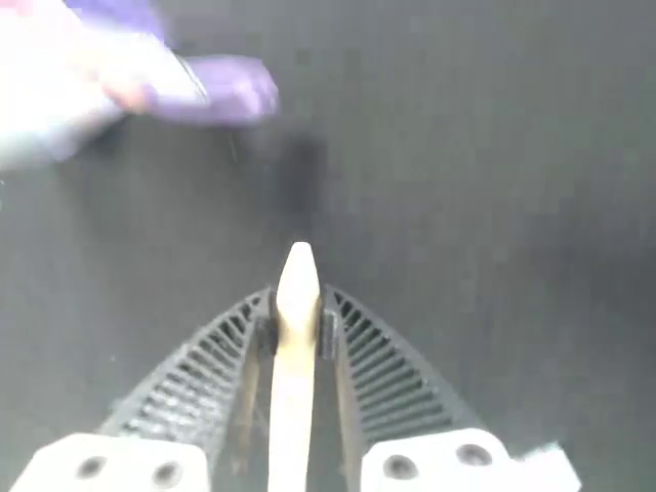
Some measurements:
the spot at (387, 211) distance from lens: 25.8cm.
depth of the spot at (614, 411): 21.3cm.
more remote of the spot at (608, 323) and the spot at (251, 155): The spot at (251, 155).
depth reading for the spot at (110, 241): 29.9cm.
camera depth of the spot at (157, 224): 29.2cm.
